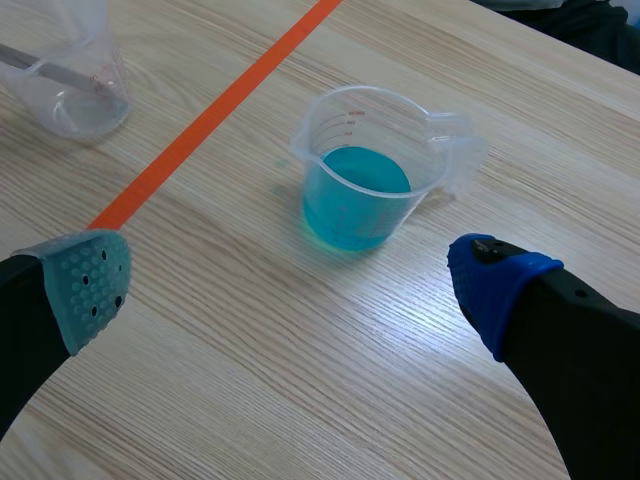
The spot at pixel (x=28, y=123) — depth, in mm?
321 mm
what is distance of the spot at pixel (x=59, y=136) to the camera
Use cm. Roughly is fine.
32 cm
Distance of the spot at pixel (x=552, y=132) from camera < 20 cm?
No
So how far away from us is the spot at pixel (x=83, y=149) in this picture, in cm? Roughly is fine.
31 cm
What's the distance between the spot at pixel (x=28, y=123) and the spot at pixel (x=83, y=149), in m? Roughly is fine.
0.06 m
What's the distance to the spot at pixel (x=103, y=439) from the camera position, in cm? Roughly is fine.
23 cm
